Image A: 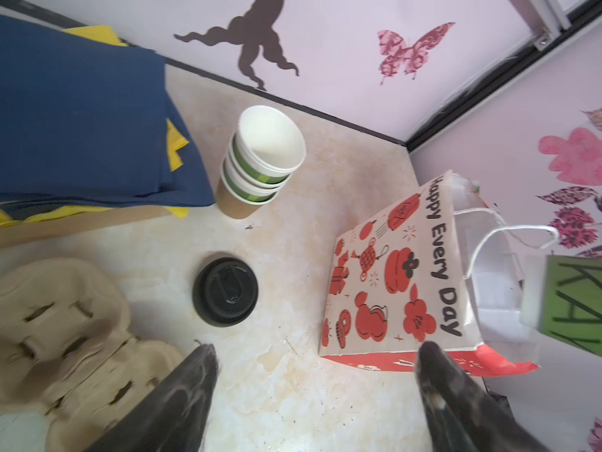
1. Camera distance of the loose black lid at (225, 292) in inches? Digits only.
14.0
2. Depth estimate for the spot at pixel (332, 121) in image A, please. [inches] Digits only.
27.1
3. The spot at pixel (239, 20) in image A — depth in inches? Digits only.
18.3
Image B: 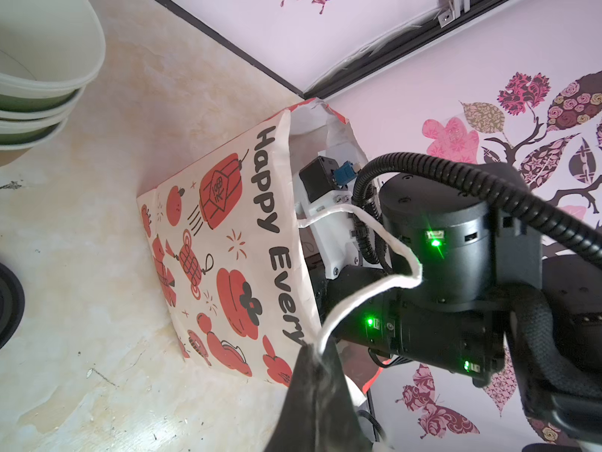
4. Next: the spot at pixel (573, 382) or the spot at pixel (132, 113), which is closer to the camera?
spot at pixel (573, 382)
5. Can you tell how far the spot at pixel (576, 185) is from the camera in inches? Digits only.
18.2
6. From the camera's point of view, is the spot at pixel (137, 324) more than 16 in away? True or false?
false
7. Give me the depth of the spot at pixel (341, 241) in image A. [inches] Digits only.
19.5
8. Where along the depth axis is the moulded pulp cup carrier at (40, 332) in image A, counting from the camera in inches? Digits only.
10.3
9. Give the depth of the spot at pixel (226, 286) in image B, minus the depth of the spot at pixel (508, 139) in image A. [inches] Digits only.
-17.0
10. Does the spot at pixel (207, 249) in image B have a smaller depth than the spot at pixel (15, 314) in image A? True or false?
true
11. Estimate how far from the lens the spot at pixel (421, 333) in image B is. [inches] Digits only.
6.2
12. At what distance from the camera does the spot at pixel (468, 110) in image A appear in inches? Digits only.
28.1
